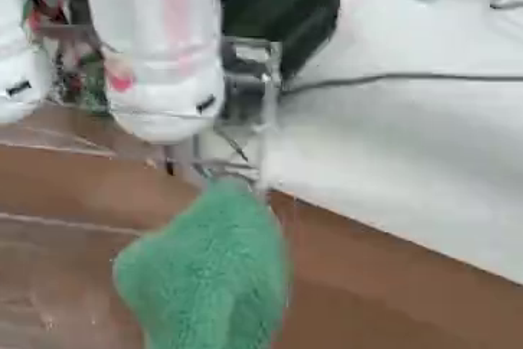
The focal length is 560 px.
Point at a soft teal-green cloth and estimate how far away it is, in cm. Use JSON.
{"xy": [203, 281], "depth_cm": 14.8}
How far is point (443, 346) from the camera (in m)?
0.430
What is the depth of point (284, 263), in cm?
16.5
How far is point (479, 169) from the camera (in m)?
0.561
